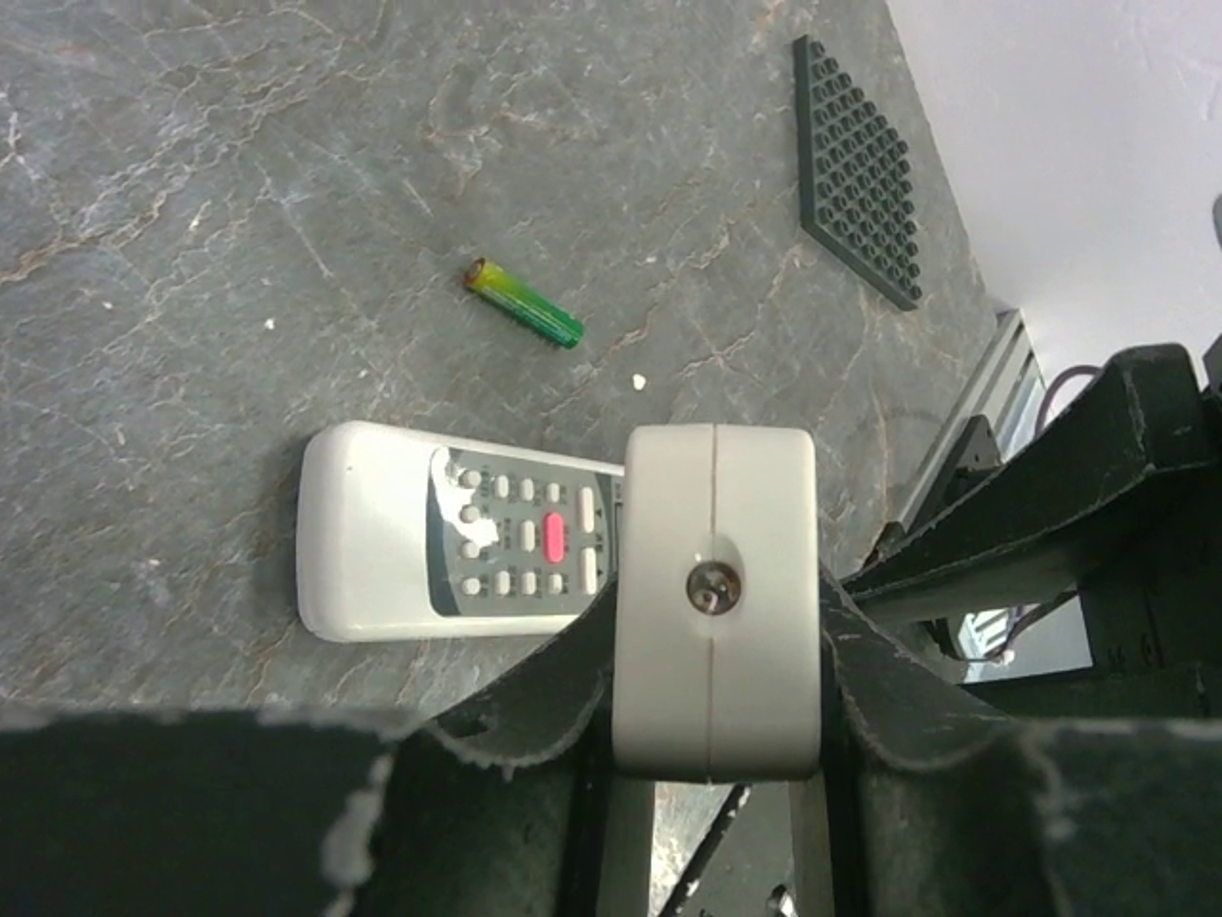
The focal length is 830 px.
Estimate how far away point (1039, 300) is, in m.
0.758
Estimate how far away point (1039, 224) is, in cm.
72.5
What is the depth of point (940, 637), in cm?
49.1
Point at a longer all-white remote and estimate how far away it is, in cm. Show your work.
Position in the image: (457, 530)
Edge pixels: (452, 637), (463, 439)
Size in the image = sqrt((463 - 452)^2 + (637 - 439)^2) = 198 px
Real size ≈ 5.3 cm
Depth = focal length * real size / size in the image = 830 * 5.3 / 198 = 22.2 cm
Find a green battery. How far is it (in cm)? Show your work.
Position in the image: (489, 281)
Edge pixels: (470, 269), (579, 339)
Size in the image = sqrt((579 - 470)^2 + (339 - 269)^2) = 130 px
Real size ≈ 4.3 cm
Depth = focal length * real size / size in the image = 830 * 4.3 / 130 = 27.5 cm
